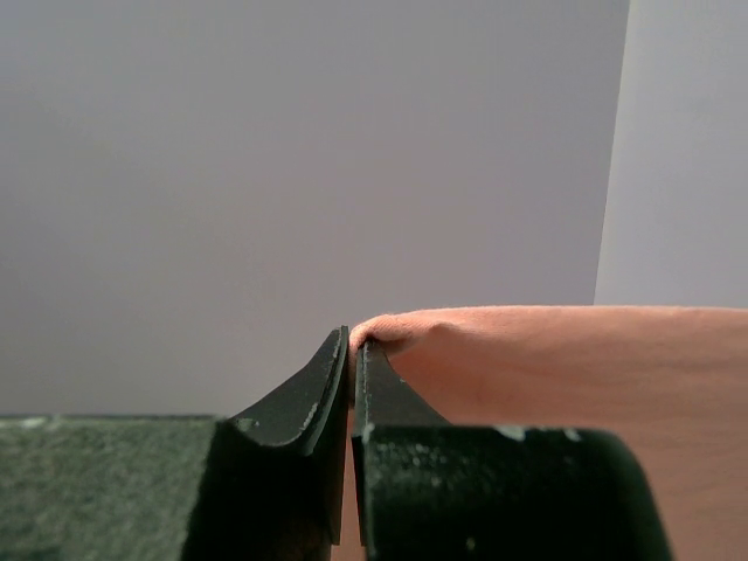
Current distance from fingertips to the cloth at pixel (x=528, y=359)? 56 mm away.
